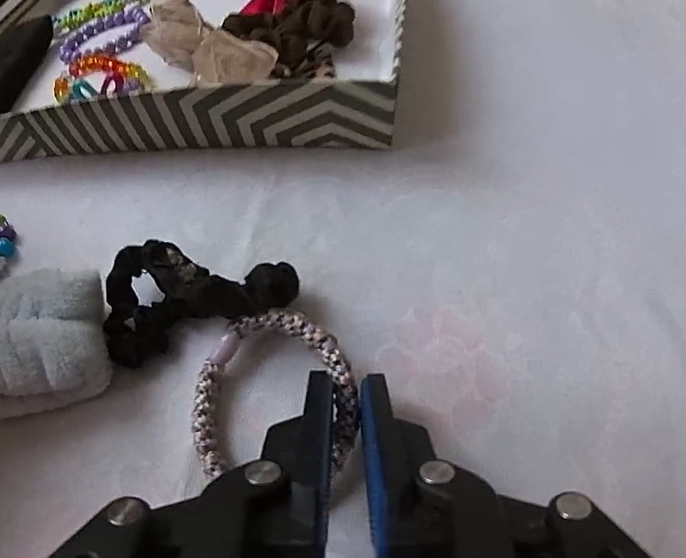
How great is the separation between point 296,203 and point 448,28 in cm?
15.4

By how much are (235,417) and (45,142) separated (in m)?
0.171

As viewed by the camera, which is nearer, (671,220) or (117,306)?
(117,306)

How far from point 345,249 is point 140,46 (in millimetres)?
208

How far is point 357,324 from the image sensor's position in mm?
148

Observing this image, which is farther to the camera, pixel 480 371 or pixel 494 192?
pixel 494 192

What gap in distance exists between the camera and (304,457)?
0.088m

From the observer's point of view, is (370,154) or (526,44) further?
(526,44)

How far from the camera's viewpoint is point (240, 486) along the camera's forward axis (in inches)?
2.96

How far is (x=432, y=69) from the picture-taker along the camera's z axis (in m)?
0.208

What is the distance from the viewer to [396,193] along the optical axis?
0.172 m

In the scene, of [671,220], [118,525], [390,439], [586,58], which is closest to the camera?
[118,525]

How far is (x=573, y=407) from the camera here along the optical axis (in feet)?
0.427

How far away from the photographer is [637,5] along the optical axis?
257 millimetres

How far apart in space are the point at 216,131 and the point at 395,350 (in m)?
0.116

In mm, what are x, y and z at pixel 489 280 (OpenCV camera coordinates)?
(53, 1, 153)

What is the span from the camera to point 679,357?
0.134m

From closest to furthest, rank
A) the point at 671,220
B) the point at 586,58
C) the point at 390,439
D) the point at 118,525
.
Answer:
the point at 118,525 < the point at 390,439 < the point at 671,220 < the point at 586,58

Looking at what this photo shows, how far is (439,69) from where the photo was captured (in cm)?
20.8

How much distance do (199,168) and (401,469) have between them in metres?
0.152

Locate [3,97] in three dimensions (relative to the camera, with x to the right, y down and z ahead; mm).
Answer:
(-227, -120, 212)

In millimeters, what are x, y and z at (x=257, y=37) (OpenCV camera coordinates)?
(-43, -121, 196)

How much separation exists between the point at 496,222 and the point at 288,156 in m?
0.090
